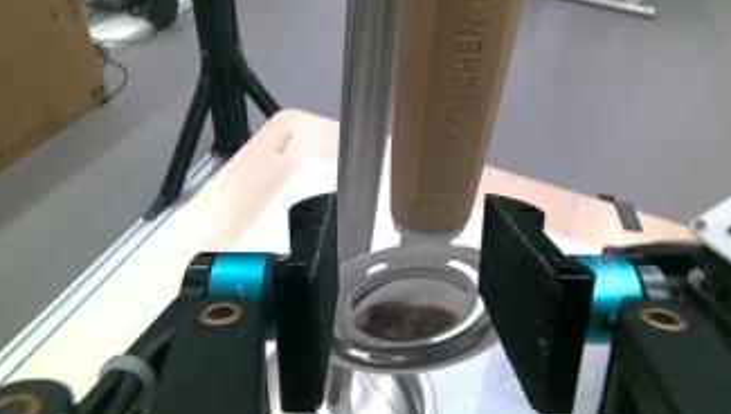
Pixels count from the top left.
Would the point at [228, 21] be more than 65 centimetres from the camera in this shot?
Yes
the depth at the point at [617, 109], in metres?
Around 1.847 metres
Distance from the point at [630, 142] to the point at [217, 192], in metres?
Around 1.598 metres
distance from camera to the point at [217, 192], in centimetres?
Around 54.3 centimetres
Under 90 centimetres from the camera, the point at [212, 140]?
No
